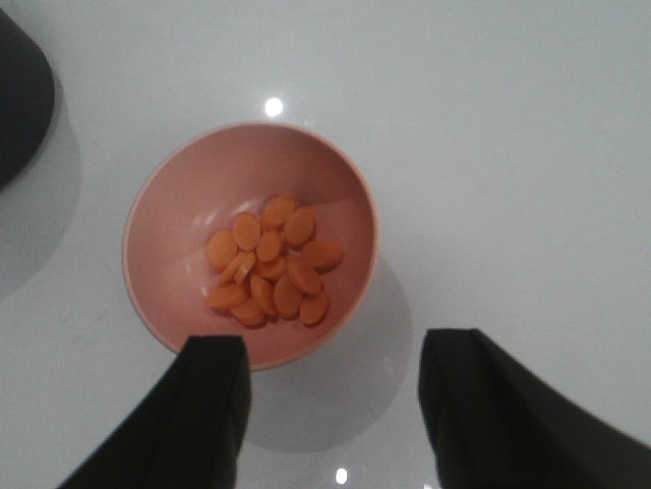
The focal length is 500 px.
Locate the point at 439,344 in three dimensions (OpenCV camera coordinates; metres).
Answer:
(0.025, 0.023, 0.105)

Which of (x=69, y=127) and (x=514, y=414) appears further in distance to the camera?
(x=69, y=127)

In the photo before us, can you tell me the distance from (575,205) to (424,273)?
0.101 m

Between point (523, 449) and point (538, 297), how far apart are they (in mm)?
238

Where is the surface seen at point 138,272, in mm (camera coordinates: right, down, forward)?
(-99, 21, 272)

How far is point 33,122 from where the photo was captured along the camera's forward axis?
0.345m

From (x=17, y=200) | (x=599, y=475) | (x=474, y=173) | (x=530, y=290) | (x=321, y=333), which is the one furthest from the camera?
(x=17, y=200)

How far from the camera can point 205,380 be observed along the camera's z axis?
0.302ft

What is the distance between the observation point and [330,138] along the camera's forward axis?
33.9 centimetres

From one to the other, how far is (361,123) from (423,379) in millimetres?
253

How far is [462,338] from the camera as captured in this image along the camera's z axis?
0.106 meters

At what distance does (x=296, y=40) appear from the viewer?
0.366m

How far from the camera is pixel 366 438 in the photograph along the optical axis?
284mm

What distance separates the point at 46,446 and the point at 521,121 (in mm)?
356

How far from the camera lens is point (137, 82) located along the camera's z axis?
36.9 cm

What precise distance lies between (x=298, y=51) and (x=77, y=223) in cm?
19.5

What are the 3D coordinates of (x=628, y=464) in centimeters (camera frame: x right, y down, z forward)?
(4.0, 3.0, 6.6)

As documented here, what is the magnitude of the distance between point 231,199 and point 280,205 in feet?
0.103

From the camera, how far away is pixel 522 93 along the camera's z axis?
0.334 meters

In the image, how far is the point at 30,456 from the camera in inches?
11.85

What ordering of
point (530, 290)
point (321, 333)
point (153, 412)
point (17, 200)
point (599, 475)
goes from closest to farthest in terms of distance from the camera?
point (599, 475) → point (153, 412) → point (321, 333) → point (530, 290) → point (17, 200)

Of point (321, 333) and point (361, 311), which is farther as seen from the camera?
point (361, 311)
